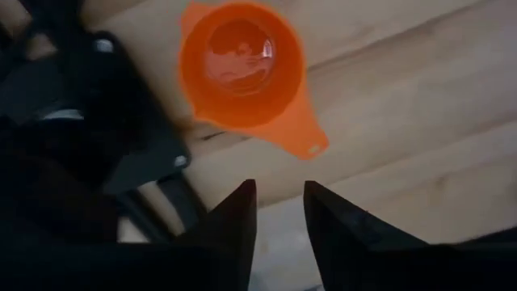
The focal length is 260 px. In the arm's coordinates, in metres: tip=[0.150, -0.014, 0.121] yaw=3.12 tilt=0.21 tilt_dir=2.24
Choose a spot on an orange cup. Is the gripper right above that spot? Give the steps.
Orange cup: pixel (241, 65)
Going straight down, the gripper lands at: (256, 110)
Offset right in the image: about -0.009 m
Offset up in the image: about 0.026 m
Image right, in the arm's axes = (cos(yaw), sin(yaw)) = (cos(3.12), sin(3.12)) = (-1.000, 0.022)
Image up, in the arm's axes = (-sin(yaw), cos(yaw)) = (-0.022, -1.000)
Move = offset right * image right + offset up * image up = -0.009 * (-1.000, 0.022) + 0.026 * (-0.022, -1.000) = (0.008, -0.026) m
Target = tip + move = (0.150, -0.014) + (0.008, -0.026) = (0.158, -0.040) m
Length of the move = sqrt(0.008^2 + (-0.026)^2) = 0.027 m
Lined up (within 0.02 m)? 0.027 >= 0.02, so no
